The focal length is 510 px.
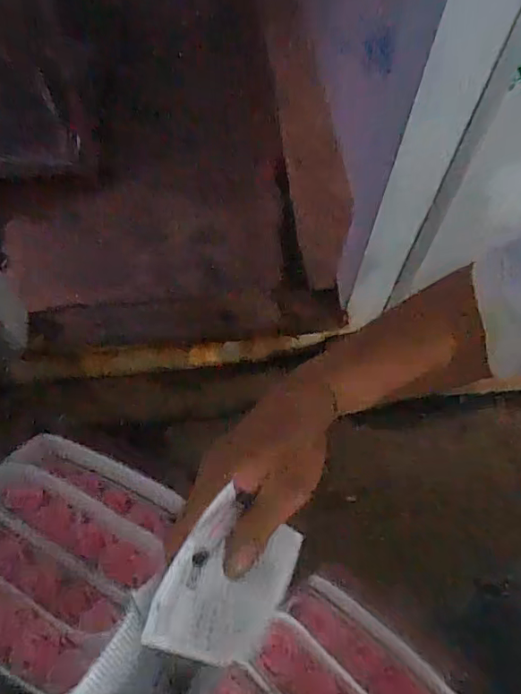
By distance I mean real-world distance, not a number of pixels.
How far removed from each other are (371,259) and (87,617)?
32.11 inches

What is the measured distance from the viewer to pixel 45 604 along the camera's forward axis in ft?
1.323

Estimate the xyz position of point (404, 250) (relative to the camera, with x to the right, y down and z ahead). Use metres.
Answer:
(0.275, -0.185, 1.006)

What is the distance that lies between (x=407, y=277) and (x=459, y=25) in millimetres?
515

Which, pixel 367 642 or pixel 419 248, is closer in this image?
pixel 367 642

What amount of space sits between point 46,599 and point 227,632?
17.8 cm

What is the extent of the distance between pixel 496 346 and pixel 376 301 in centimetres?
72.2

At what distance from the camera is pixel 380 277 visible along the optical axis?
3.467 ft

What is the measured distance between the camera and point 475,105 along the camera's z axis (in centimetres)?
72.9

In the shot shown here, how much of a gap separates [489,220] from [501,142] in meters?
0.185

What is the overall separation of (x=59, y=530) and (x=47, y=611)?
0.065 metres

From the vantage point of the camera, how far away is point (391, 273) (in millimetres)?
1052

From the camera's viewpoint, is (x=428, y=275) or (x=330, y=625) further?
(x=428, y=275)

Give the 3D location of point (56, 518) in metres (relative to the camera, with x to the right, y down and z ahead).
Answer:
(-0.182, 0.153, 0.446)

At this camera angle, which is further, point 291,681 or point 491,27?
point 491,27

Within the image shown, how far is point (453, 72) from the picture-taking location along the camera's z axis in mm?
671

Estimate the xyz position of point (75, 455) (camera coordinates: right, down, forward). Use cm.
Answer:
(-17.8, 10.4, 48.0)

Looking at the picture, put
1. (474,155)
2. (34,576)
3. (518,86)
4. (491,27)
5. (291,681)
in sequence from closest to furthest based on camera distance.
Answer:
(291,681) → (34,576) → (491,27) → (518,86) → (474,155)

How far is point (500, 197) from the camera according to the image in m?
0.927

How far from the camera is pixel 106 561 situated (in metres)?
0.420

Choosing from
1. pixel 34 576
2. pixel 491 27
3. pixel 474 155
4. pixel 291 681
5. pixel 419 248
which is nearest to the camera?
pixel 291 681

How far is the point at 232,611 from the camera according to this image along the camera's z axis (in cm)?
32.0

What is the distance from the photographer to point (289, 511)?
334 mm
